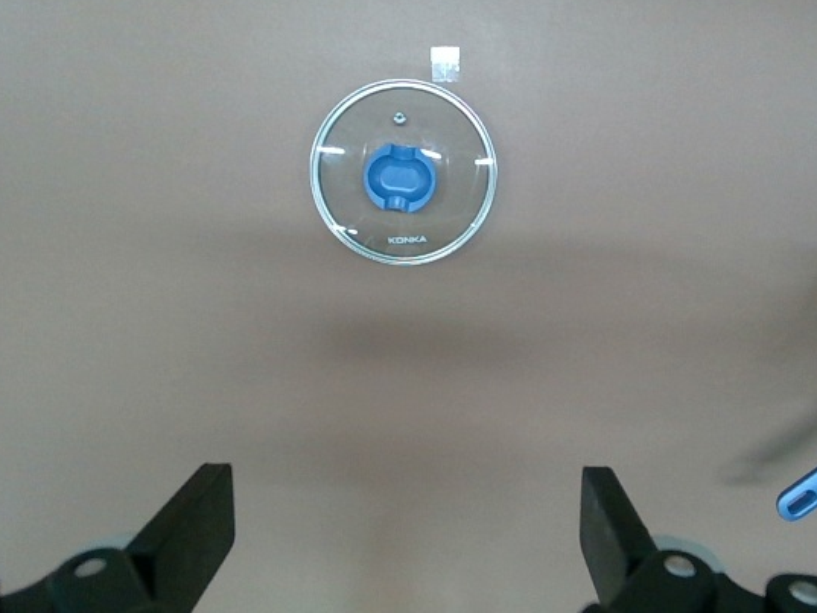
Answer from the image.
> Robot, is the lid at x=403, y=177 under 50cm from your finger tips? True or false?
true
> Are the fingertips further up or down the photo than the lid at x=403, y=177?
down
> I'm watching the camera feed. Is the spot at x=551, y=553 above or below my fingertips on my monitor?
below
